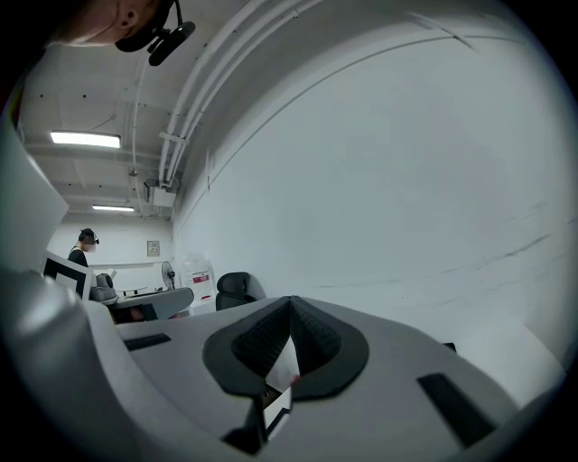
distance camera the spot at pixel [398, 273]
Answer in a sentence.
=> The distance between the lens and the spot at pixel [398, 273] is 38.8 centimetres.
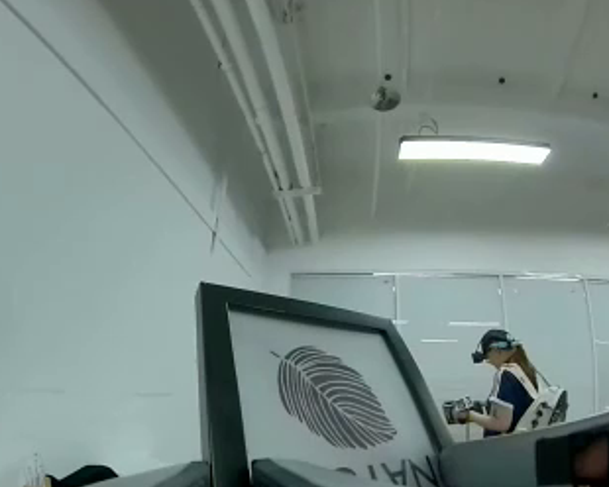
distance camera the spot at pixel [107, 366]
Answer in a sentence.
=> The distance between the lens and the spot at pixel [107, 366] is 88.6 centimetres.
